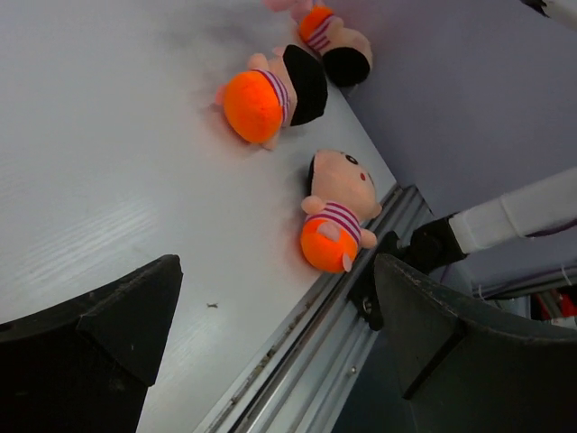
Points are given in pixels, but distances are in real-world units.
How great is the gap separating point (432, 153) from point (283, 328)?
535 millimetres

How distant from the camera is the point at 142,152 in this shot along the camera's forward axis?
0.368 metres

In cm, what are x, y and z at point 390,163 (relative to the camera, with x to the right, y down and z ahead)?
(22.9, -13.3, 80.8)

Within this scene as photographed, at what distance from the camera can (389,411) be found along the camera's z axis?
1.592ft

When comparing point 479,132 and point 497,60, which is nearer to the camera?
point 497,60

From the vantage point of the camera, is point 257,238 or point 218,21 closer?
point 257,238

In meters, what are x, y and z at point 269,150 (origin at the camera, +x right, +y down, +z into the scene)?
(-0.032, -0.103, 0.509)

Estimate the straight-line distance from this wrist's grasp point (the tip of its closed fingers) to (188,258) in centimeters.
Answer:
23.4

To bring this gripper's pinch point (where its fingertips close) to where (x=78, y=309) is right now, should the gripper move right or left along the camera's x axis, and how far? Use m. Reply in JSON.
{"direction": "left", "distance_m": 0.047}

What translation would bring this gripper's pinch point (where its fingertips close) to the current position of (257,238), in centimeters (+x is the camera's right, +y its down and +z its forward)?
(-3.6, 0.5, 28.5)

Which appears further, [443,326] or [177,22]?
[177,22]

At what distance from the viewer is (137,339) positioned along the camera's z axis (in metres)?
0.107

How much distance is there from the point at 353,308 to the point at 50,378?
46.9 cm

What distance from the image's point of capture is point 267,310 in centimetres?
40.6

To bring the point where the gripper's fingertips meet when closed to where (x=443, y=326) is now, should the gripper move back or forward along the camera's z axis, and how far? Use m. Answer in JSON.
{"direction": "back", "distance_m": 0.066}

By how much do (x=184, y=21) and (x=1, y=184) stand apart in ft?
1.099

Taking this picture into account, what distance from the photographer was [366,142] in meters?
0.733

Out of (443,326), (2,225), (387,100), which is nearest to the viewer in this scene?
(443,326)

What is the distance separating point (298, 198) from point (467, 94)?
0.418 m

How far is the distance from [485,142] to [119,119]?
653mm

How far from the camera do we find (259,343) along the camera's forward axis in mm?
383

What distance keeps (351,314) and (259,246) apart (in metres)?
0.174

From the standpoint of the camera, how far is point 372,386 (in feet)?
1.578

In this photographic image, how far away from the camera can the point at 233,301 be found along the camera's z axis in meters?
0.379

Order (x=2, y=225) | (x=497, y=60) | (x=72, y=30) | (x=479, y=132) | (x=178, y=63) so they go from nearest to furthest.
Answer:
(x=2, y=225) → (x=72, y=30) → (x=178, y=63) → (x=497, y=60) → (x=479, y=132)

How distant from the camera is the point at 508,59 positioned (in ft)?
2.020

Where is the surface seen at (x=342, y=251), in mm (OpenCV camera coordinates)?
(63, 36, 436)
